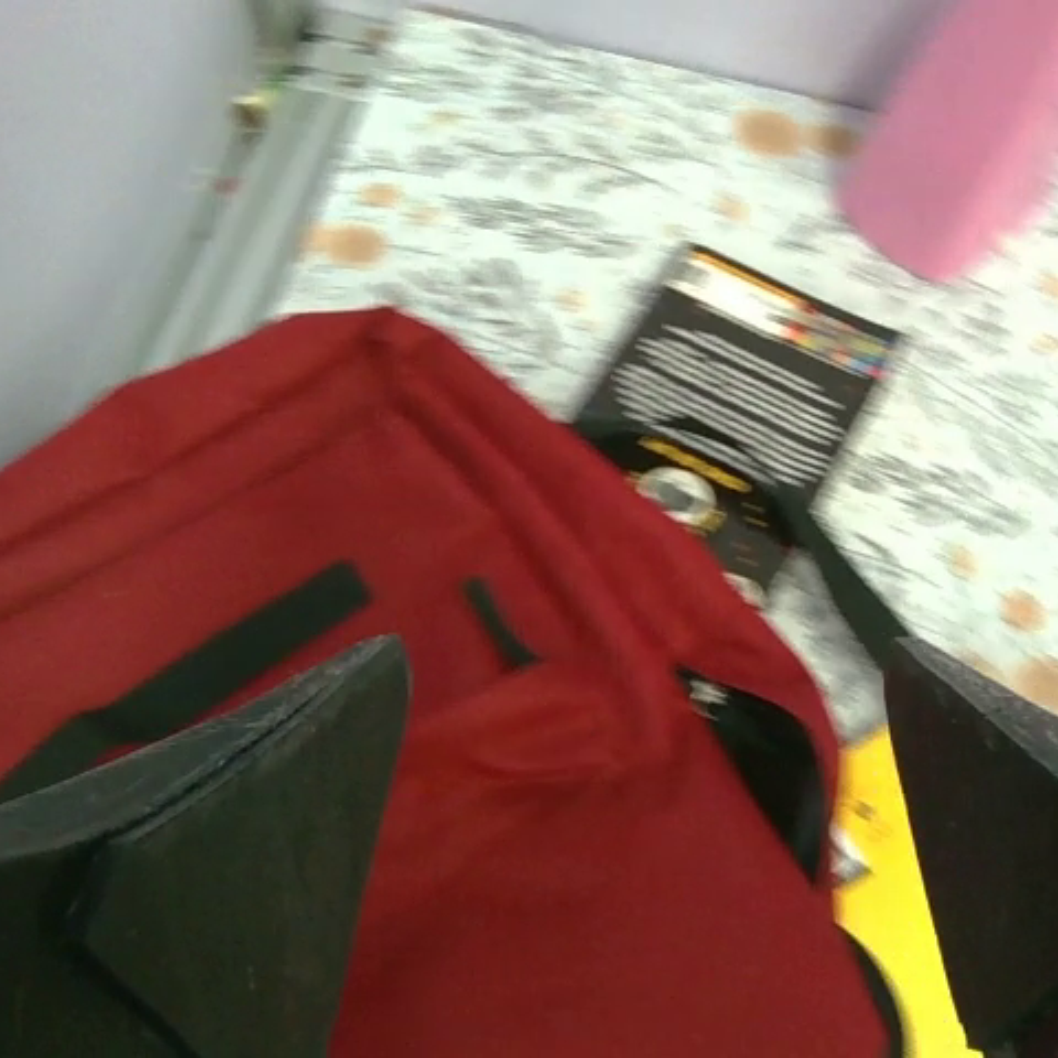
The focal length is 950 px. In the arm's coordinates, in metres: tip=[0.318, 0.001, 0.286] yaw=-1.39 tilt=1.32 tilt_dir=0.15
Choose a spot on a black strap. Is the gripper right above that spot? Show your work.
Black strap: pixel (206, 677)
Where the gripper would land: (575, 847)
Offset right in the picture ≈ -0.148 m
Offset up in the picture ≈ 0.064 m
Picture right, in the arm's axes = (cos(yaw), sin(yaw)) = (cos(-1.39), sin(-1.39)) = (0.180, -0.984)
Picture up, in the arm's axes = (-sin(yaw), cos(yaw)) = (0.984, 0.180)
Move = offset right × picture right + offset up × picture up = -0.148 × (0.180, -0.984) + 0.064 × (0.984, 0.180) = (0.036, 0.157) m
Target = tip + move = (0.318, 0.001) + (0.036, 0.157) = (0.354, 0.158) m
Length of the move = √(0.036² + 0.157²) = 0.161 m
Lined up (within 0.02 m)? 0.161 ≥ 0.02, so no
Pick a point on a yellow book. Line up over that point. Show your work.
Yellow book: pixel (880, 876)
Where the gripper would land: (575, 847)
Offset right in the picture ≈ 0.128 m
Offset up in the picture ≈ -0.004 m
Picture right, in the arm's axes = (cos(yaw), sin(yaw)) = (cos(-1.39), sin(-1.39)) = (0.180, -0.984)
Picture up, in the arm's axes = (-sin(yaw), cos(yaw)) = (0.984, 0.180)
Move = offset right × picture right + offset up × picture up = 0.128 × (0.180, -0.984) + (-0.004) × (0.984, 0.180) = (0.019, -0.127) m
Target = tip + move = (0.318, 0.001) + (0.019, -0.127) = (0.337, -0.126) m
Length of the move = √(0.019² + (-0.127)²) = 0.128 m
Lined up before moving (within 0.02 m)? 0.128 ≥ 0.02, so no
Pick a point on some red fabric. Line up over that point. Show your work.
Red fabric: pixel (594, 920)
Where the gripper would land: (575, 847)
Offset right in the picture ≈ 0.008 m
Offset up in the picture ≈ -0.025 m
Picture right, in the arm's axes = (cos(yaw), sin(yaw)) = (cos(-1.39), sin(-1.39)) = (0.180, -0.984)
Picture up, in the arm's axes = (-sin(yaw), cos(yaw)) = (0.984, 0.180)
Move = offset right × picture right + offset up × picture up = 0.008 × (0.180, -0.984) + (-0.025) × (0.984, 0.180) = (-0.023, -0.012) m
Target = tip + move = (0.318, 0.001) + (-0.023, -0.012) = (0.295, -0.011) m
Length of the move = √((-0.023)² + (-0.012)²) = 0.026 m
Lined up before moving (within 0.02 m)? 0.026 ≥ 0.02, so no
